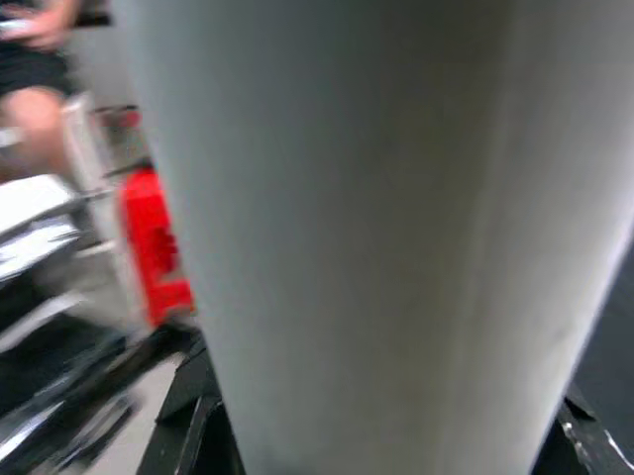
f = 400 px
camera to the spot at (469, 268) distance pls
Reply in plain English.
Answer: Relative to the camera, the spot at (469, 268) sits at a depth of 4.4 centimeters.
Could you estimate how far the spot at (488, 266) is from the camera? Reply in plain English.
Answer: The spot at (488, 266) lies at roughly 4.4 centimeters from the camera.
Estimate the camera's range to the spot at (587, 187). Reply in plain English.
Answer: The z-distance from the camera to the spot at (587, 187) is 4.1 centimeters.
Can you tell me which is farther away, the spot at (253, 367) or the spot at (312, 47)? Reply in plain English.
Answer: Depth comparison of the spot at (253, 367) and the spot at (312, 47): the farther is the spot at (253, 367).
Depth estimate for the spot at (561, 205), please. Reply in plain English.
Answer: The scene depth at the spot at (561, 205) is 4.1 centimeters.
Determine whether the spot at (393, 54) is located at a distance greater than 2 centimeters from the camera. Return a boolean.
Answer: True
How far does the spot at (469, 268) sit from the spot at (393, 54)? Reply in plain English.
Answer: In the real scene, the spot at (393, 54) and the spot at (469, 268) are separated by 2.4 centimeters, point to point.
